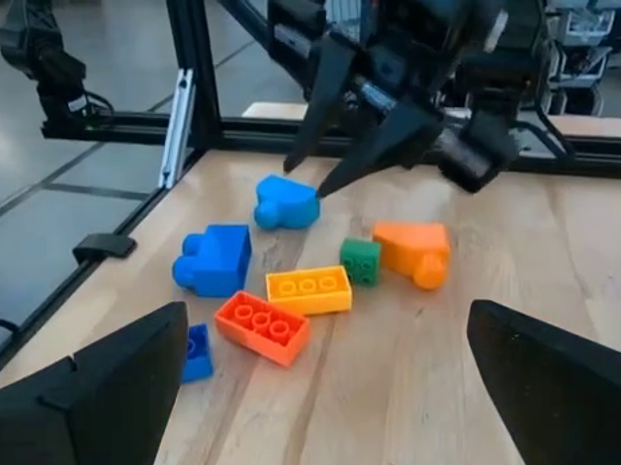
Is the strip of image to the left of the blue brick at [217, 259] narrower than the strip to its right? yes
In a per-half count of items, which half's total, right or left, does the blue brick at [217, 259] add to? left
